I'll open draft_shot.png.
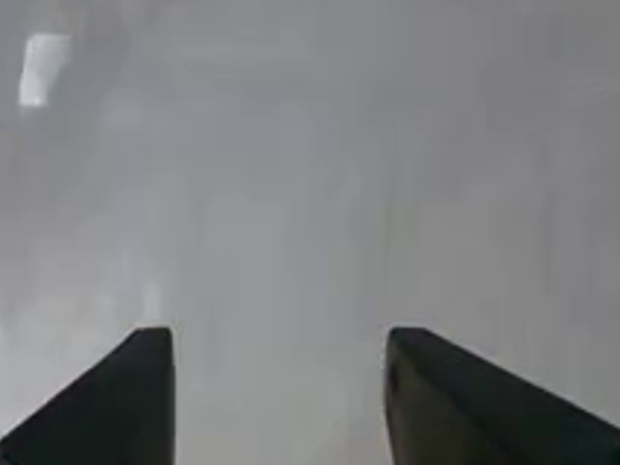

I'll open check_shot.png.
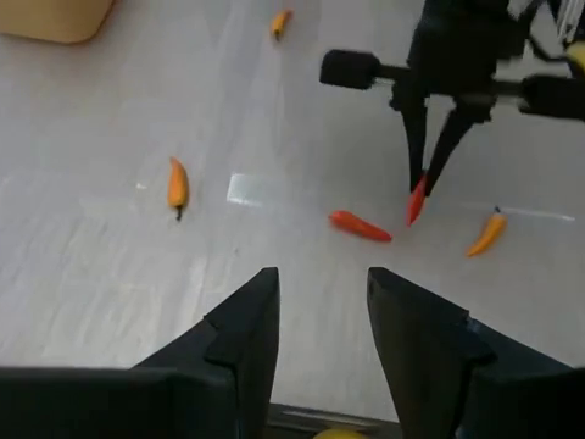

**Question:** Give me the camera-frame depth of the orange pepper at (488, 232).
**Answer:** Around 35.2cm

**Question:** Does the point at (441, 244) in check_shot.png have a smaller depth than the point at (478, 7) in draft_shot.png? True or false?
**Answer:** True

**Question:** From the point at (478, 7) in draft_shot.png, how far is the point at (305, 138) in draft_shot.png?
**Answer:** Around 10.3cm

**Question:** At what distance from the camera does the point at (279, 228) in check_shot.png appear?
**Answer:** Around 34.5cm

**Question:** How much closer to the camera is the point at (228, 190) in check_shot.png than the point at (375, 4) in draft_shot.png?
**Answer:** 5.8cm

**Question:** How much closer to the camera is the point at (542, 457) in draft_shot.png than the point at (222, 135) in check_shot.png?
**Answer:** 31.1cm

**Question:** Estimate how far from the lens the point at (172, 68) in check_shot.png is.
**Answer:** Around 42.3cm

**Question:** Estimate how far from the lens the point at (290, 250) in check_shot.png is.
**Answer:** Around 33.7cm

